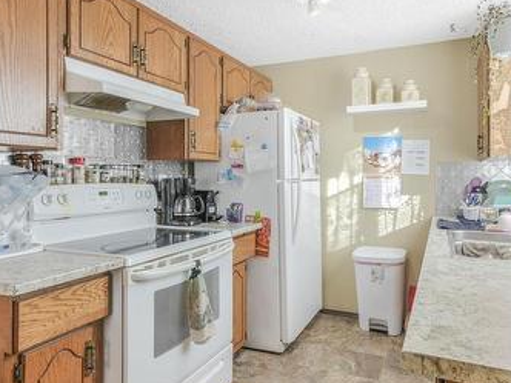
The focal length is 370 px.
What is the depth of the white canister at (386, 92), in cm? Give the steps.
Edges: (385, 77), (385, 103)
Physical size: about 21.2 cm
Size in the image = 103 - 77 = 26 px
Distance = focal length * physical size / size in the image = 370 * 21.2 / 26 = 301.7 cm
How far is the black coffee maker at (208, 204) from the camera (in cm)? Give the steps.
Edges: (208, 189), (208, 222)
Physical size: about 23.3 cm
Size in the image = 222 - 189 = 33 px
Distance = focal length * physical size / size in the image = 370 * 23.3 / 33 = 261.2 cm
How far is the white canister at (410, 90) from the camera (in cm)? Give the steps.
Edges: (410, 79), (410, 102)
Physical size: about 18.2 cm
Size in the image = 102 - 79 = 23 px
Distance = focal length * physical size / size in the image = 370 * 18.2 / 23 = 292.8 cm
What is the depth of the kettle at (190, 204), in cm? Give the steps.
Edges: (173, 206), (204, 206)
Physical size: about 21.6 cm
Size in the image = 204 - 173 = 31 px
Distance = focal length * physical size / size in the image = 370 * 21.6 / 31 = 257.8 cm
